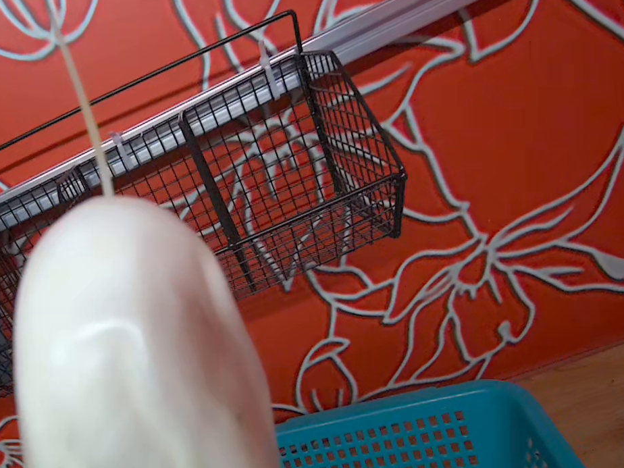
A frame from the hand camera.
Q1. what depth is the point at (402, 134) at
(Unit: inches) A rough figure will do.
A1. 19

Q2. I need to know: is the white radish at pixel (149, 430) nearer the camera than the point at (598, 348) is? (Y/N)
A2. Y

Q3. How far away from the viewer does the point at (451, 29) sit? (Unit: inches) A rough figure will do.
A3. 18

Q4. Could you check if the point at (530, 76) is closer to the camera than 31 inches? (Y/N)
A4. Y

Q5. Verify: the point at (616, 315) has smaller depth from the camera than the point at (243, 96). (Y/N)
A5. N

